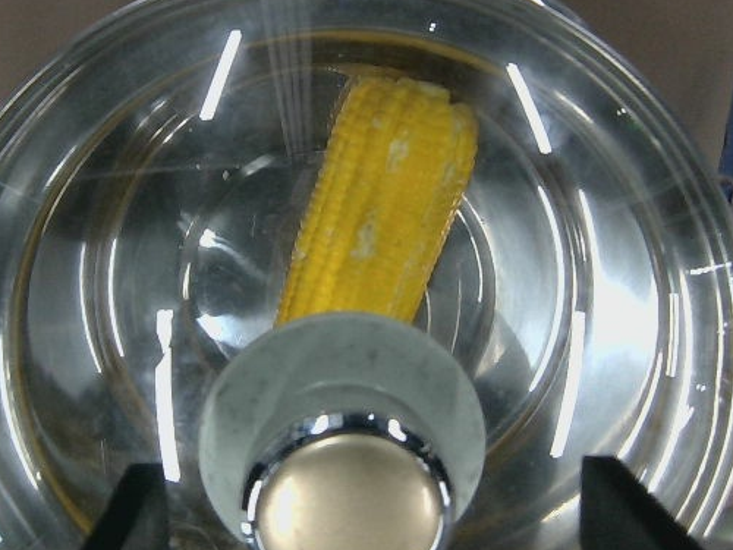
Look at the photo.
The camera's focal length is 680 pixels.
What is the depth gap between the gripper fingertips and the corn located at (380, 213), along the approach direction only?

7.2 cm

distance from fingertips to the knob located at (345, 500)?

2.3 cm

